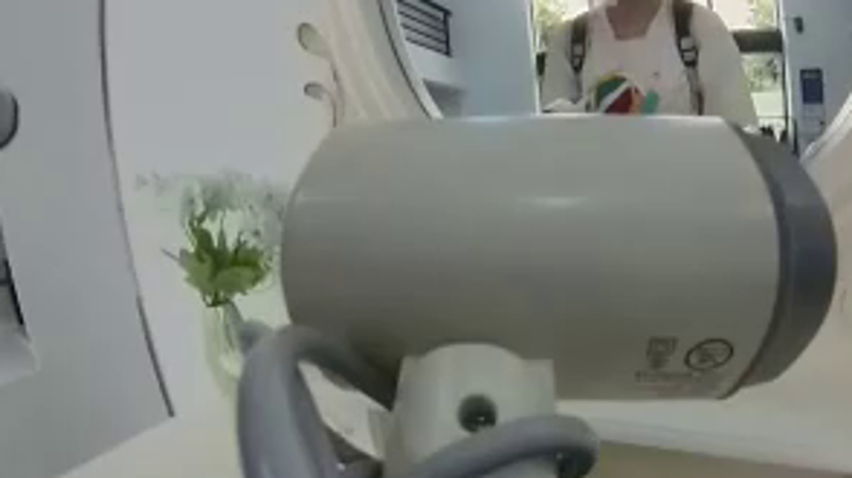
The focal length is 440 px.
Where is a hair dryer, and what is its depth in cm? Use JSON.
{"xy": [549, 259], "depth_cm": 9.2}
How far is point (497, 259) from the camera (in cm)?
9.3
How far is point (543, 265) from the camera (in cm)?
9.2
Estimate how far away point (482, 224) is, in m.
0.093
